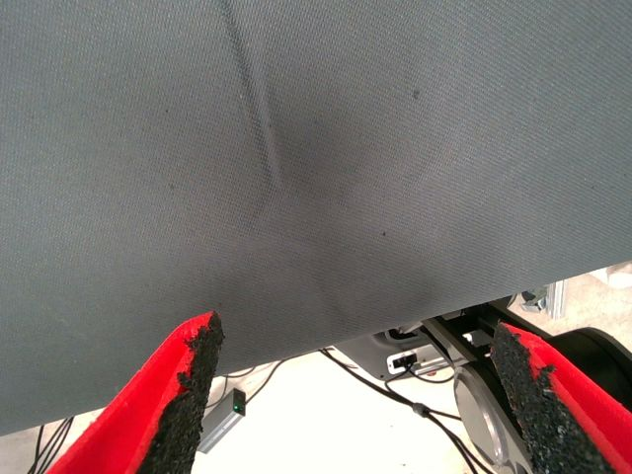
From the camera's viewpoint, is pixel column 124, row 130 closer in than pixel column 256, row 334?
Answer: yes
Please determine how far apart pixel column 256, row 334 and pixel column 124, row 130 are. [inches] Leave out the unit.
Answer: 3.1
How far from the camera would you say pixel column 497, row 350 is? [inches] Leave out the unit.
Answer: 3.8
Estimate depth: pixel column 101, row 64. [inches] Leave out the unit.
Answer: 3.8
